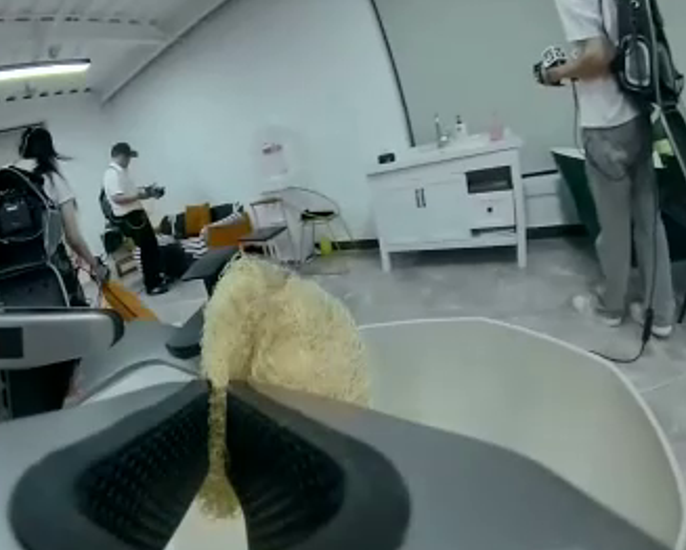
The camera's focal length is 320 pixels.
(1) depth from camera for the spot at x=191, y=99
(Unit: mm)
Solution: It's about 2927 mm away.
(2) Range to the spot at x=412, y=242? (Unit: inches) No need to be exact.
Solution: I'd say 94 in.
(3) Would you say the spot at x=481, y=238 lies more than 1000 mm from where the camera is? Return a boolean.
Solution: true
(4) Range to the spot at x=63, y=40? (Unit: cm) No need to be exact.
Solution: 156 cm from the camera.
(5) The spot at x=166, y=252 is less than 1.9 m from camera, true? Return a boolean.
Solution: false
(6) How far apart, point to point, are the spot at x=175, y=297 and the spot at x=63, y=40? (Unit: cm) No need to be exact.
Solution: The distance is about 269 cm.
